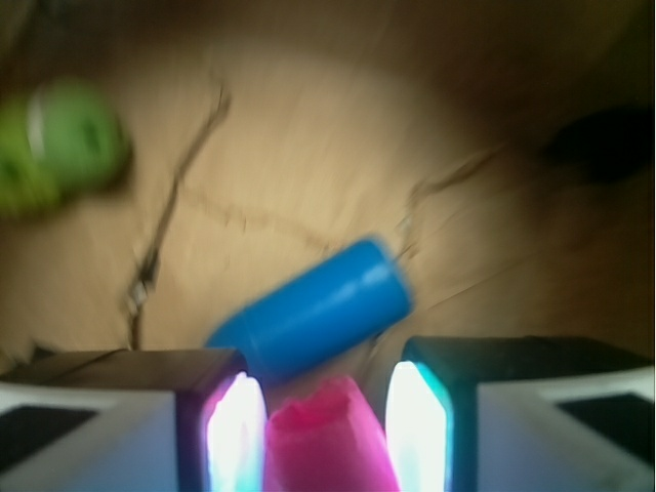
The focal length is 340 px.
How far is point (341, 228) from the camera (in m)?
0.15
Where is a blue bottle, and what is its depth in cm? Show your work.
Location: (314, 308)
Edges: (288, 282), (332, 357)
Size in pixels = sqrt((332 - 288)^2 + (357 - 282)^2) = 87 px
True size ≈ 3.2 cm
Depth = focal length * true size / size in pixels = 340 * 3.2 / 87 = 12.5 cm
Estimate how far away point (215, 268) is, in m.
0.15
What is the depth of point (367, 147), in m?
0.15
